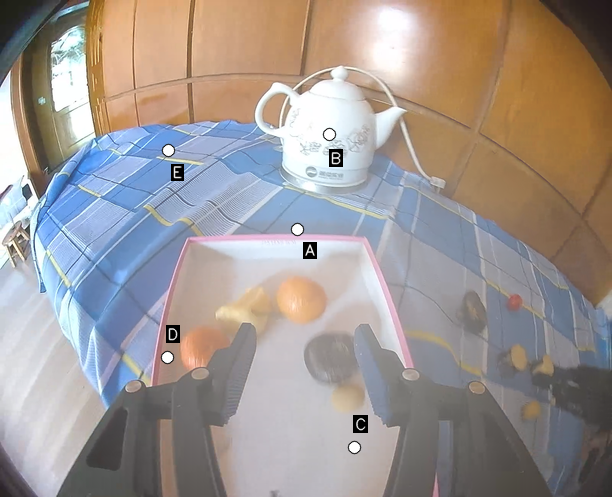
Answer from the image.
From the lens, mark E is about 17 in away.
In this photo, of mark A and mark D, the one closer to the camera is mark D.
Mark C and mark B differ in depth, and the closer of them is mark C.
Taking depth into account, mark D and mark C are 6 in apart.
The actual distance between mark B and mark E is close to 16 in.
